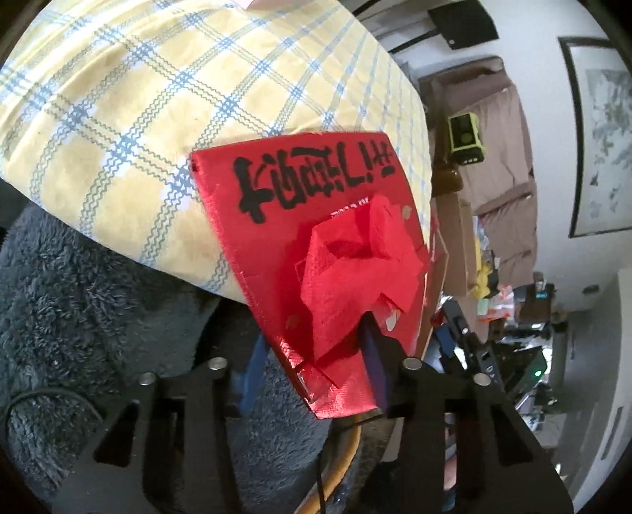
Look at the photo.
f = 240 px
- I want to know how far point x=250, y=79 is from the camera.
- I'd say 10.2 cm.
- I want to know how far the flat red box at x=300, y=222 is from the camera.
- I'd say 9.9 cm.
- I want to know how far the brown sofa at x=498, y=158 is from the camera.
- I'd say 72.9 cm.
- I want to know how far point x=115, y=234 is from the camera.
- I'd say 6.1 cm.
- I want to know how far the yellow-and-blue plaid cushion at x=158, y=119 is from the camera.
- I'd say 7.1 cm.
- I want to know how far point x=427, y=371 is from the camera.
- I'd say 6.9 cm.
